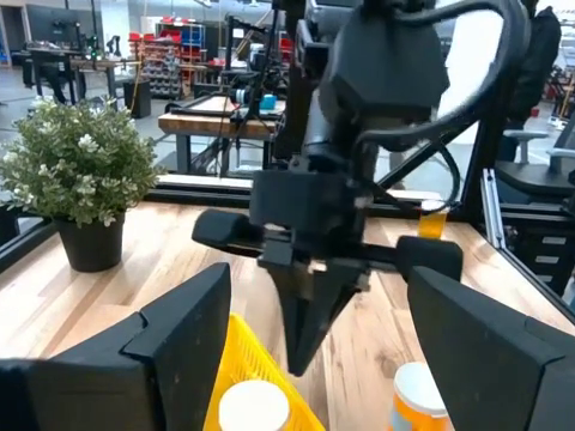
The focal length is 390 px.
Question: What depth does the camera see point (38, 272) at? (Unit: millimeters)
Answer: 493

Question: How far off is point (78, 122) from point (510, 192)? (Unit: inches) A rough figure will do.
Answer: 86

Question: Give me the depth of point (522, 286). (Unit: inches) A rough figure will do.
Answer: 21

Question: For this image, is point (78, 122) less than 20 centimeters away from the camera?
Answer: No

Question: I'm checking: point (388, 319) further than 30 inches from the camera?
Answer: No

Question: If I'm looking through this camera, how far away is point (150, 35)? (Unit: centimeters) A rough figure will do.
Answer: 400

